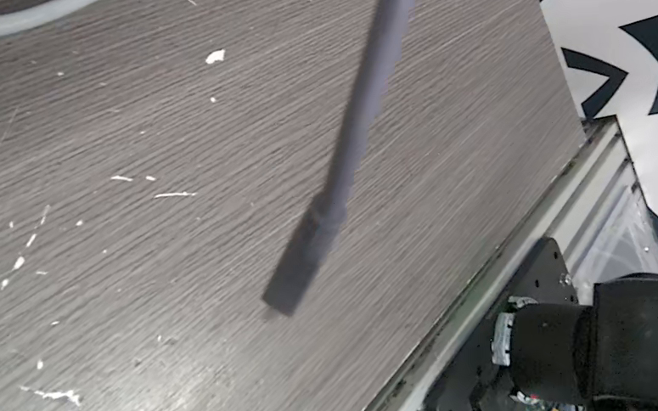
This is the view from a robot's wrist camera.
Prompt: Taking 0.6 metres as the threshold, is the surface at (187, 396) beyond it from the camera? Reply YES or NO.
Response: NO

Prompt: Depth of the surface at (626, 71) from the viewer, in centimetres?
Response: 59.7 centimetres or so.

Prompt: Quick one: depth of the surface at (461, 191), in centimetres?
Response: Estimated at 44.5 centimetres.

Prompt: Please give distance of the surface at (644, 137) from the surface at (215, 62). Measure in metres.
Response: Roughly 0.520 metres.

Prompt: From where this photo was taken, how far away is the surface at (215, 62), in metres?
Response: Roughly 0.302 metres from the viewpoint.

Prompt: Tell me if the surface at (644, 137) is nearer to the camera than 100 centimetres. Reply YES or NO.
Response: YES

